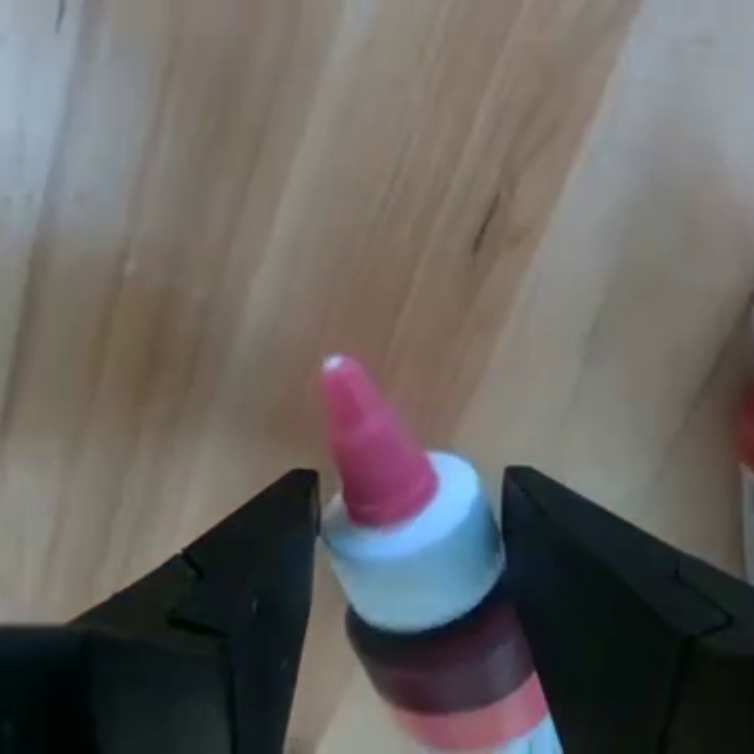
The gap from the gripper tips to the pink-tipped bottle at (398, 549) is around 1 cm.
